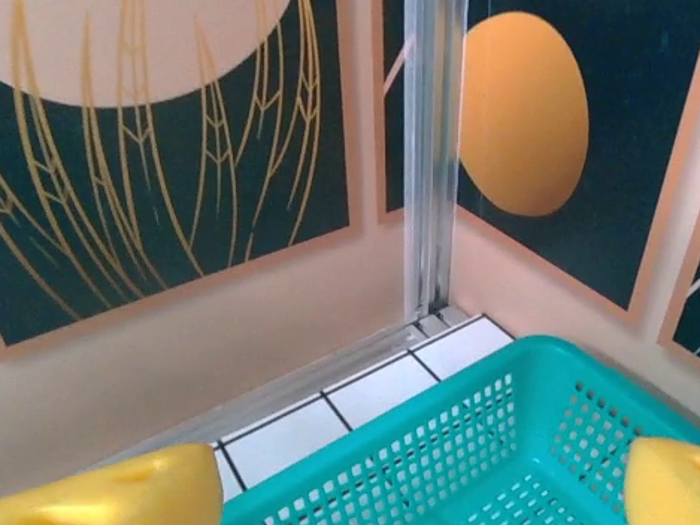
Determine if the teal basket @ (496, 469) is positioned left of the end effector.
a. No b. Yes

a.

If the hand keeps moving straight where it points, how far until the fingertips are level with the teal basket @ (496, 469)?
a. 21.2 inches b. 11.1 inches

b.

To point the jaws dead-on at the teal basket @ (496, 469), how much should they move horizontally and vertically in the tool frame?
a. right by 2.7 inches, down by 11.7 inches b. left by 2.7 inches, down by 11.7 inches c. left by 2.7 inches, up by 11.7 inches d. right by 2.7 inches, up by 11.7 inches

a.

